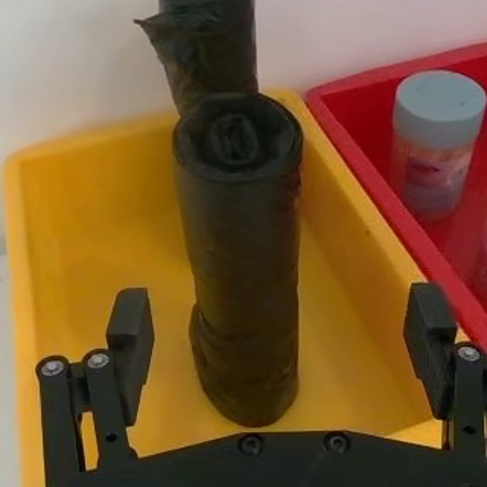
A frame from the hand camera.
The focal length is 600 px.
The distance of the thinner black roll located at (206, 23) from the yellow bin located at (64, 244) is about 18.7 centimetres.
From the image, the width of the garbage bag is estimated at 3.9 centimetres.
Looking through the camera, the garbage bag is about 20.3 centimetres away.
